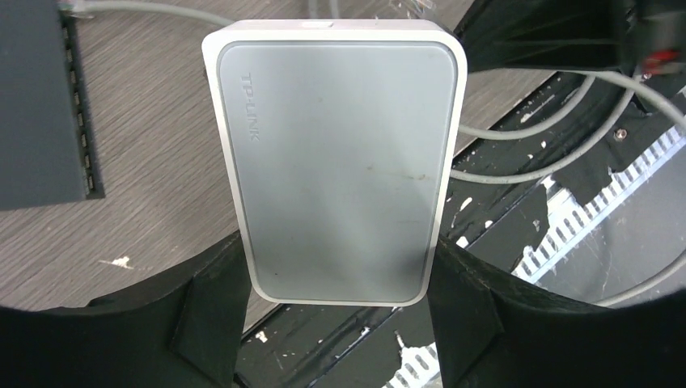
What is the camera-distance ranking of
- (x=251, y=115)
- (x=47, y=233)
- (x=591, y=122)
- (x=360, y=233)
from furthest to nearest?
(x=591, y=122) > (x=47, y=233) > (x=360, y=233) > (x=251, y=115)

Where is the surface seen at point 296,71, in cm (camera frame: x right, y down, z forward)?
(-1.2, -3.3, 9.2)

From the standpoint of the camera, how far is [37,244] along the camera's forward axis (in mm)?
243

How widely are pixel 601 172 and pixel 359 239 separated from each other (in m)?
0.30

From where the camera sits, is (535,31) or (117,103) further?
(117,103)

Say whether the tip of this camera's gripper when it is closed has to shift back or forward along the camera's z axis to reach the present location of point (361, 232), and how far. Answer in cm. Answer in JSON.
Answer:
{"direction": "back", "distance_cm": 3.0}

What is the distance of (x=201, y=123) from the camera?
0.26m

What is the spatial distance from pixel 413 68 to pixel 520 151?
248 mm

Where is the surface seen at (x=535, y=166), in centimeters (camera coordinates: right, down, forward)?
(16.7, -2.6, 30.1)

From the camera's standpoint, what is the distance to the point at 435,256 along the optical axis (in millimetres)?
122

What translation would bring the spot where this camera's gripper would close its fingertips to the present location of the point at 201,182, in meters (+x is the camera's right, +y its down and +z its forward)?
(-0.102, -0.028, 0.110)

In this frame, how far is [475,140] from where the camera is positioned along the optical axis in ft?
0.96

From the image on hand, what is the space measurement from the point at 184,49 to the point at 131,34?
0.04m

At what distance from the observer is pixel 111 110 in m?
0.25

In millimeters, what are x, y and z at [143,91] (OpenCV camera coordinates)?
(-144, -76, 251)

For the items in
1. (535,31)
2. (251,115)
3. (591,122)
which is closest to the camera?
(251,115)

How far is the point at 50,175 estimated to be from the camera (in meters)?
0.22

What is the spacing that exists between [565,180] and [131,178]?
0.35m

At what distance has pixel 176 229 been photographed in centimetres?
25.8

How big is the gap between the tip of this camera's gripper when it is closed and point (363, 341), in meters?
0.17

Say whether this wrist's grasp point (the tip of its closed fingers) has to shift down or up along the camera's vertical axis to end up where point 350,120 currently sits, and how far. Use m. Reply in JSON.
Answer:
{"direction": "up", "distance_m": 0.039}

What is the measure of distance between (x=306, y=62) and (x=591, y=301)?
1.147ft

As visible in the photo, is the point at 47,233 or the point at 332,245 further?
the point at 47,233

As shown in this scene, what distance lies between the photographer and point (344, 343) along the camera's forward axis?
0.28 m

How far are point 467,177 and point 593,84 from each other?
5.83 inches

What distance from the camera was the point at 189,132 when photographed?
25.7cm

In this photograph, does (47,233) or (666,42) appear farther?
(47,233)
